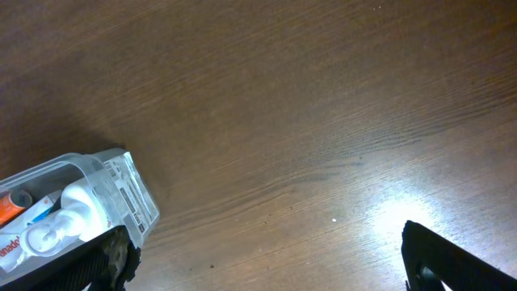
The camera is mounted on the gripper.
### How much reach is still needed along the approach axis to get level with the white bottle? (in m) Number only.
0.119

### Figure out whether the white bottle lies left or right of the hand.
left

